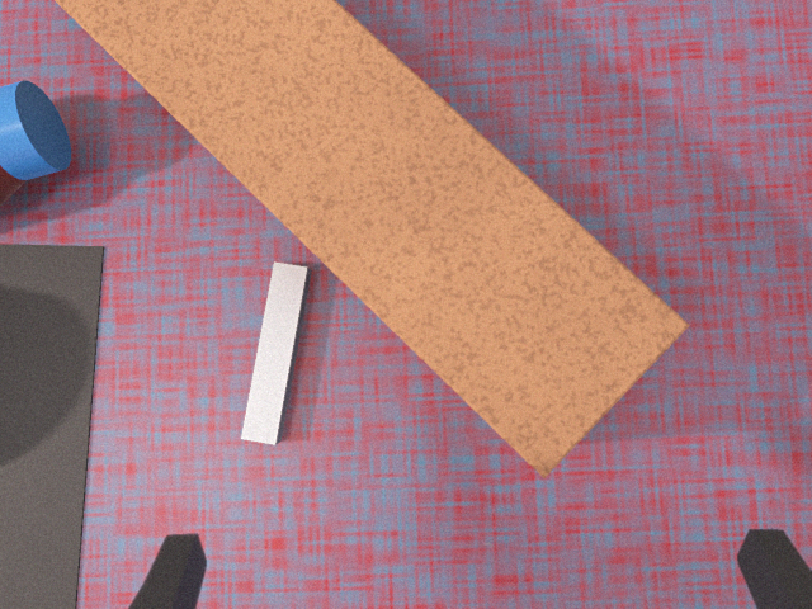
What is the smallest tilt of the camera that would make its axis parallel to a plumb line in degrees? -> 6
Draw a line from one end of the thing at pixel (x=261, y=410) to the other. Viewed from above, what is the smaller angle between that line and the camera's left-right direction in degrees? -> 81
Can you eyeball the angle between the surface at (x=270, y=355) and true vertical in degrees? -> 90
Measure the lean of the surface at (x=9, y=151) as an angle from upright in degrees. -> 44
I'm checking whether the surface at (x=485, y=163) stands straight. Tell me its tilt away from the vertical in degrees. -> 90
